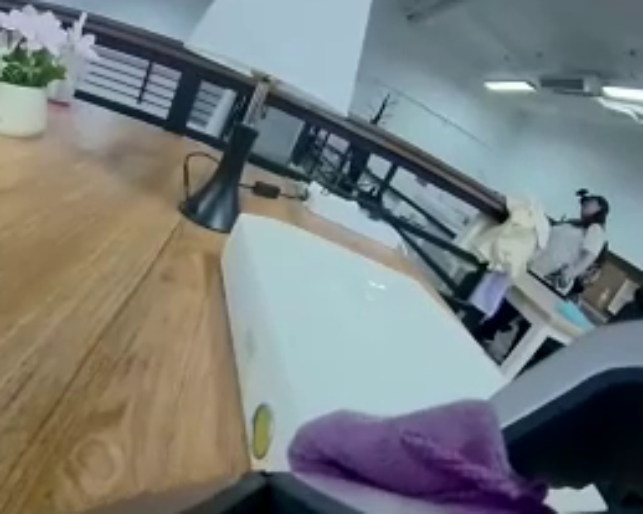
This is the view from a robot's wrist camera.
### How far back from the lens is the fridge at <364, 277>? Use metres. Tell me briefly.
There isn't a fridge in this view.

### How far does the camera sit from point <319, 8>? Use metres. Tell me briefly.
Its depth is about 0.4 m.

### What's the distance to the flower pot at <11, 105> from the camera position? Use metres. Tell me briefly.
About 0.4 m from the camera.

